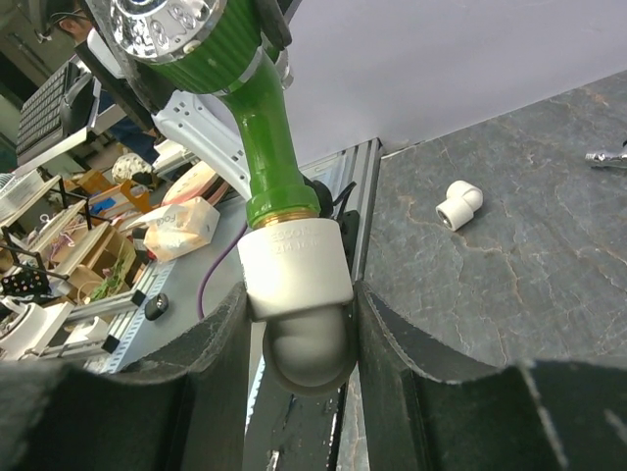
Q: What depth does the camera see the surface at x=579, y=258 at? Use a full sentence.
A: The distance from the camera to the surface at x=579, y=258 is 375 mm.
Q: Tell me how far it is between the surface at x=579, y=258 and the surface at x=611, y=164. Use a full sentence.
A: The vector from the surface at x=579, y=258 to the surface at x=611, y=164 has a length of 126 mm.
Q: Can you tell how far the surface at x=121, y=269 is from the camera? Use a full sentence.
A: The surface at x=121, y=269 is at a depth of 2400 mm.
Q: How far away does the surface at x=214, y=332 sit from the point where this was shot? Use a full sentence.
A: The distance between the lens and the surface at x=214, y=332 is 96 mm.
Q: What distance is the surface at x=611, y=164 from the camera at? Use a full sentence.
A: The camera is separated from the surface at x=611, y=164 by 415 mm.
